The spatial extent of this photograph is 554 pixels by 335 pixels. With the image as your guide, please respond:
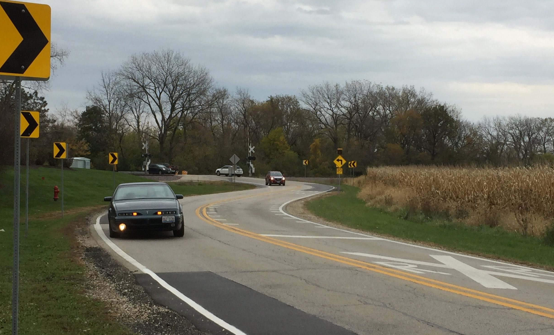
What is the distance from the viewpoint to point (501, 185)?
73.5ft

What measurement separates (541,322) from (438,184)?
21.0m

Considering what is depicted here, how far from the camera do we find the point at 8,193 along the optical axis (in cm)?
2983

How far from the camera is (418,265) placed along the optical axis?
10.9 m

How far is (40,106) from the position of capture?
5613cm

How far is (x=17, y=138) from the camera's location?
4448 mm

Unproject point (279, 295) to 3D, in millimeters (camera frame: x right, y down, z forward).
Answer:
(37, 1813, 8014)

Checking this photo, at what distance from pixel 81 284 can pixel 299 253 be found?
16.4 feet

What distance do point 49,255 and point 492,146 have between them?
75.8 metres

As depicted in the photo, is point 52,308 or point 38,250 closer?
point 52,308

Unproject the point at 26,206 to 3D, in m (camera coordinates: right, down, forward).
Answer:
(-7.01, 1.09, 15.83)

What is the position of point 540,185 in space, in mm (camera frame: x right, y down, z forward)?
(9566, 660, 20470)

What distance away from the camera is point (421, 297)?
7.91m

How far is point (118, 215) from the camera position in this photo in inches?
568

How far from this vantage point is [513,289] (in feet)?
28.3

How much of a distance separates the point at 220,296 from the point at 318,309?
153 centimetres

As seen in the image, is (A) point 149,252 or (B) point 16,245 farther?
(A) point 149,252

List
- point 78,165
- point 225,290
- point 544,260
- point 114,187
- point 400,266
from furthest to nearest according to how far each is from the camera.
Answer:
point 78,165 > point 114,187 > point 544,260 > point 400,266 > point 225,290

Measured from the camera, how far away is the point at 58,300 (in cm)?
749

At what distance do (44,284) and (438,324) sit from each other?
227 inches

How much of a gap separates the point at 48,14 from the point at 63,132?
56.1 m

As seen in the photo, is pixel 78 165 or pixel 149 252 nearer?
pixel 149 252

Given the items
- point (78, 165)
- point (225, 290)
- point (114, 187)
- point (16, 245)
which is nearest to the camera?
point (16, 245)
